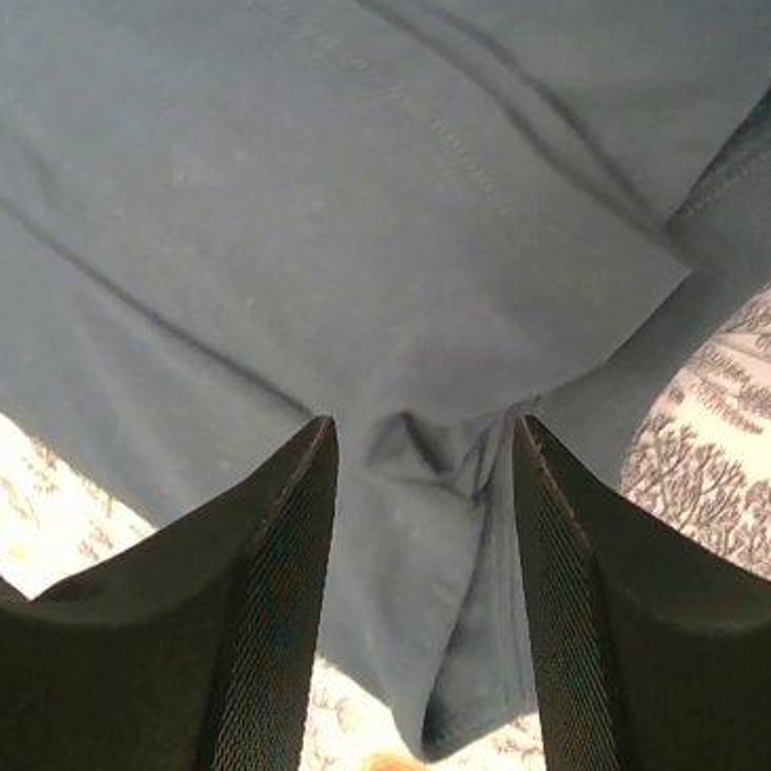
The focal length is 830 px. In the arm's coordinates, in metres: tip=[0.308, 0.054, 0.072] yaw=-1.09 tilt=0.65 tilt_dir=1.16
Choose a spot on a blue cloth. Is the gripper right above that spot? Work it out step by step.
Blue cloth: pixel (211, 129)
Going straight down, the gripper lands at: (514, 341)
Error right in the image ≈ -0.084 m
Error up in the image ≈ 0.042 m
Image right, in the arm's axes = (cos(yaw), sin(yaw)) = (cos(-1.09), sin(-1.09)) = (0.462, -0.887)
Image up, in the arm's axes = (-sin(yaw), cos(yaw)) = (0.887, 0.462)
Move = error right × image right + error up × image up = -0.084 × (0.462, -0.887) + 0.042 × (0.887, 0.462) = (-0.002, 0.094) m
Goal = tip + move = (0.308, 0.054) + (-0.002, 0.094) = (0.306, 0.148) m
Length of the move = √((-0.002)² + 0.094²) = 0.094 m
Lined up (within 0.02 m)? 0.094 ≥ 0.02, so no
